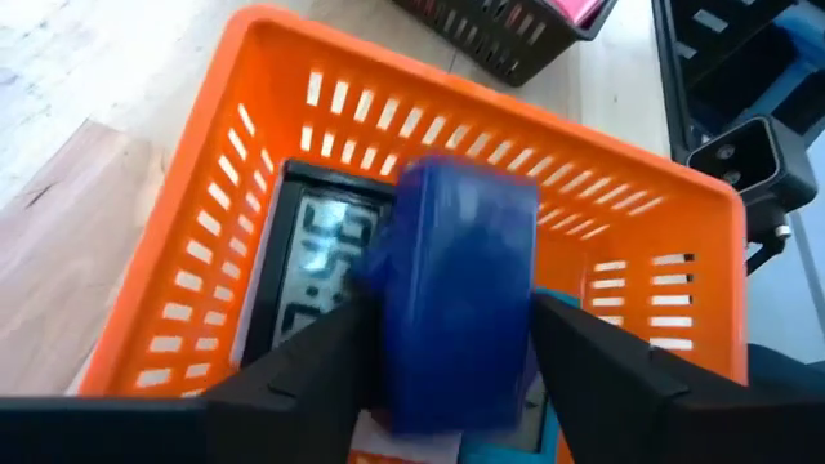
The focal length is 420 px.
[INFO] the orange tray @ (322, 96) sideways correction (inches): 1.5 to the left
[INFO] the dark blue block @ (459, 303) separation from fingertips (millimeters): 19
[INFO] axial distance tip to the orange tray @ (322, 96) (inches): 1.3
